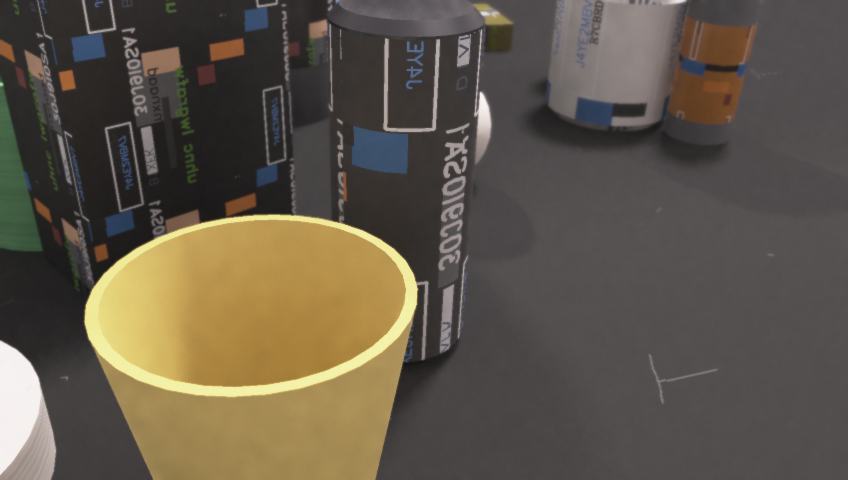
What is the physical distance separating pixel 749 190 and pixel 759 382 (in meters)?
0.189

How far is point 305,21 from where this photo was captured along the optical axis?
1.598 feet

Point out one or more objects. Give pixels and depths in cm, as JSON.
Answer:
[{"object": "can", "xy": [409, 143], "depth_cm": 24.9}]

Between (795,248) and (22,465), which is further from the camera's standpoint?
(795,248)

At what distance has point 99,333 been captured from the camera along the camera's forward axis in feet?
0.592

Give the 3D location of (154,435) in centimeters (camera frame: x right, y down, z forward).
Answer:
(-6.4, 4.6, 18.0)

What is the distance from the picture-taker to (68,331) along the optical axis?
31.0 cm

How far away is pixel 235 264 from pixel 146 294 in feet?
0.096

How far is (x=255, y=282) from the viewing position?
239mm

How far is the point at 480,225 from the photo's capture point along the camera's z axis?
403mm

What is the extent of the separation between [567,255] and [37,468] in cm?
24.8

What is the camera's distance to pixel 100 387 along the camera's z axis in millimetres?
281

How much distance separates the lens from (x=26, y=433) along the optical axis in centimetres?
22.7

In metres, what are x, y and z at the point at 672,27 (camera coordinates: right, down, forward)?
(0.164, -0.140, 0.501)

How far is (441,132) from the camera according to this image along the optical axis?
0.821 ft

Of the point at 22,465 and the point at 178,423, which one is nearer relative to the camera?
the point at 178,423

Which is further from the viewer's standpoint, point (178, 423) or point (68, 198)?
point (68, 198)

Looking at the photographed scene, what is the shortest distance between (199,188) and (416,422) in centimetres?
13.8
